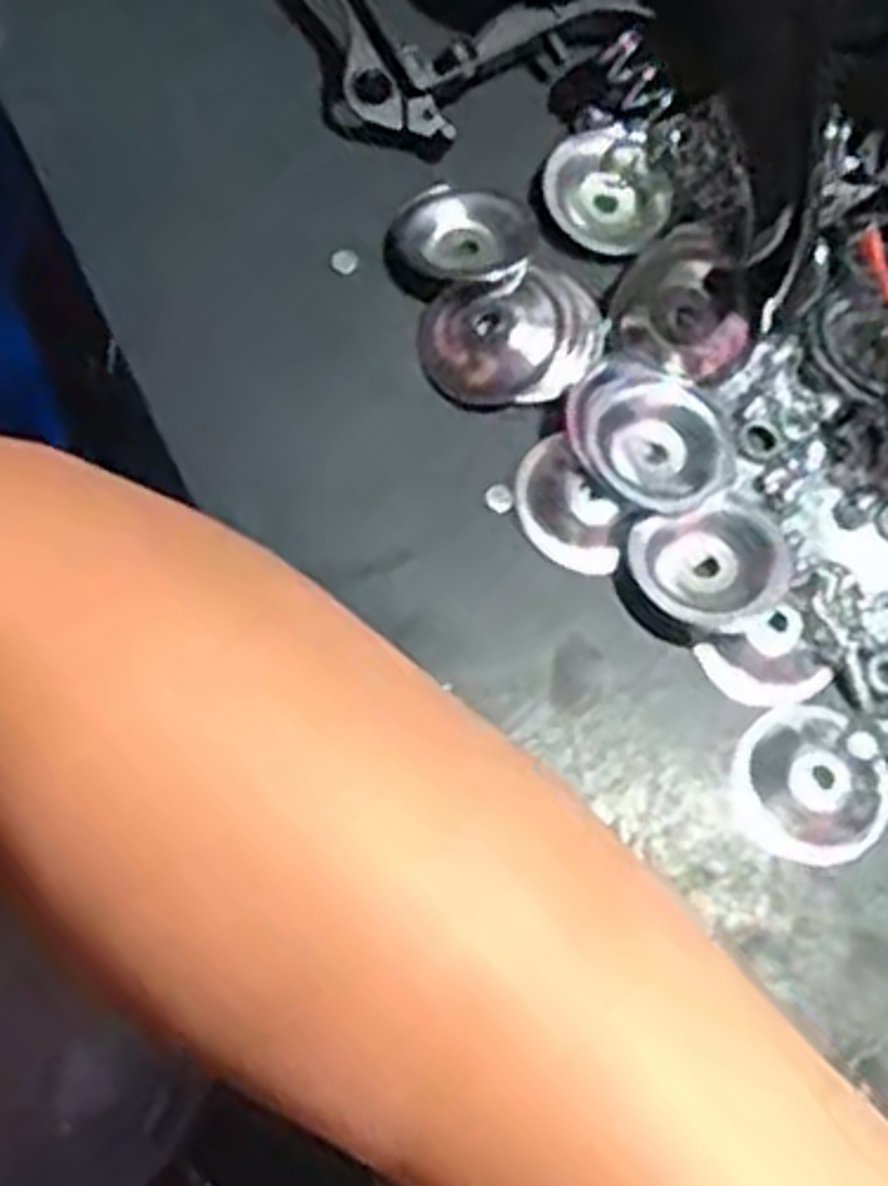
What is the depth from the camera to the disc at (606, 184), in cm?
34.3
